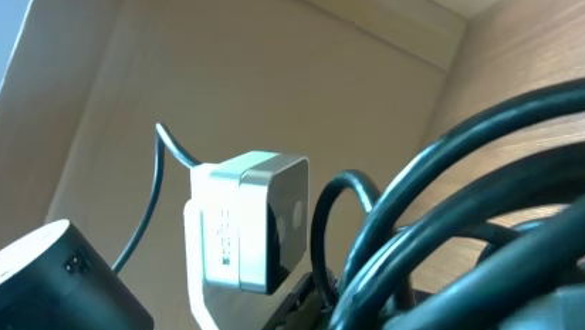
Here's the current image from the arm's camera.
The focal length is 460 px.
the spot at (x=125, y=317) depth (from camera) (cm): 20
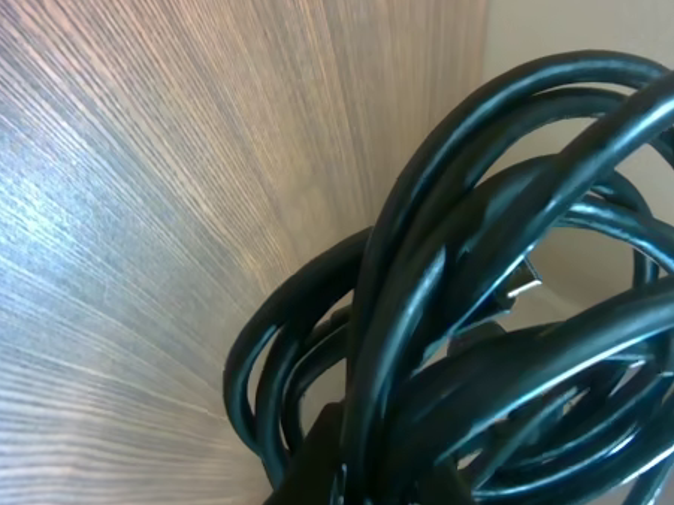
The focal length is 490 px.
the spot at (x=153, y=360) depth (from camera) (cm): 37
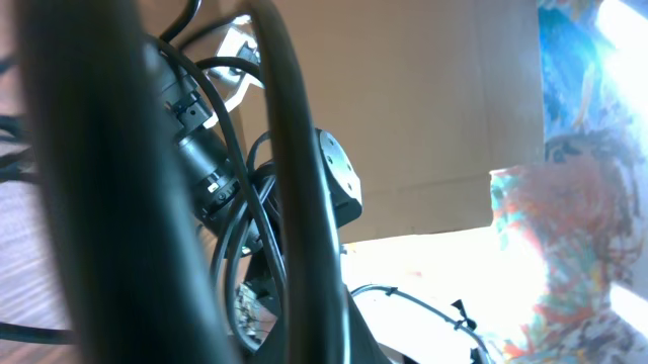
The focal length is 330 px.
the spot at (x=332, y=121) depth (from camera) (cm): 90
